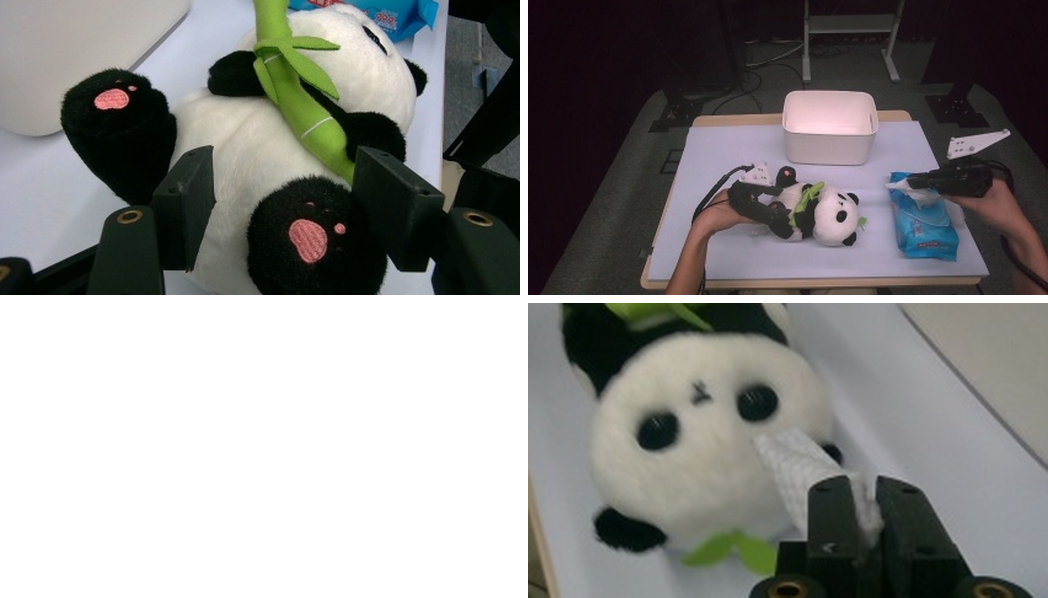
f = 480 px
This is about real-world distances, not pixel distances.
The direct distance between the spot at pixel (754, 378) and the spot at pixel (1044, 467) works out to 0.204m.
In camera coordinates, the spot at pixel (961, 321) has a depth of 0.325m.
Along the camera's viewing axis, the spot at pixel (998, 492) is 0.300m out.
